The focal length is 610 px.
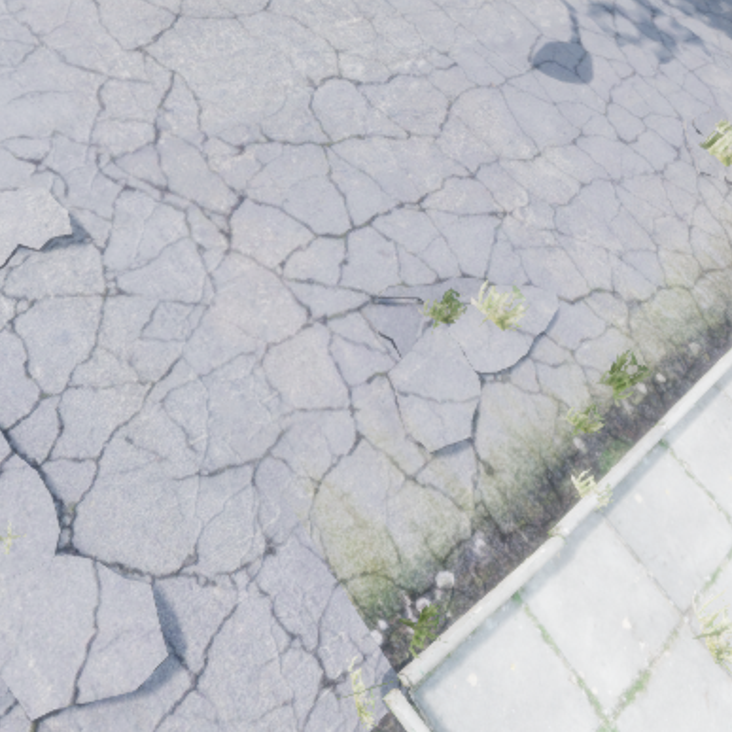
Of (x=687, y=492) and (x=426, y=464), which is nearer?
(x=426, y=464)

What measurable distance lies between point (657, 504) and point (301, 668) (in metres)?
3.09

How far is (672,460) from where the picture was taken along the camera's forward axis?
5.40 m

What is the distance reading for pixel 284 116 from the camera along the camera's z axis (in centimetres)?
572

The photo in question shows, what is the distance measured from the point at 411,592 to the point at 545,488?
4.49ft

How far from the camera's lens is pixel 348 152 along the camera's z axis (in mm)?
5764

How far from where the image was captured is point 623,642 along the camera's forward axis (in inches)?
183

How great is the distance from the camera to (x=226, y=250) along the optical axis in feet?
16.3

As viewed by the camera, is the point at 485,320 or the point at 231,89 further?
the point at 231,89

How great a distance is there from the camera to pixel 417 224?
18.5 feet

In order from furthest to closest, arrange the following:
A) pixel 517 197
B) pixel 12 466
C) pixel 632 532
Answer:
pixel 517 197 → pixel 632 532 → pixel 12 466

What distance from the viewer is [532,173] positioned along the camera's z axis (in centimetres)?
638

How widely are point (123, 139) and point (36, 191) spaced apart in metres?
0.91

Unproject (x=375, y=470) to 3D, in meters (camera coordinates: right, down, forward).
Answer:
(0.07, 0.73, 4.62)

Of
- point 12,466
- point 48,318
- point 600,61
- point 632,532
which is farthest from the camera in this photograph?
point 600,61

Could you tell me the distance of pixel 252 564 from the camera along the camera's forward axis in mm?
4146

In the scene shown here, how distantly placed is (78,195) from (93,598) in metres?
2.99

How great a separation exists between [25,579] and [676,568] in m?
4.58

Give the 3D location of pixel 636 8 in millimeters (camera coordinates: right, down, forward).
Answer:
(4154, -5484, 8538)

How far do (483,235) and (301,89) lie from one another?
2411 mm

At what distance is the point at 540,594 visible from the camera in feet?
15.1

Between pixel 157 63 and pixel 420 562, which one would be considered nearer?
pixel 420 562

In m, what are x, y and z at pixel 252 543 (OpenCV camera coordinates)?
(-0.74, 1.12, 4.19)
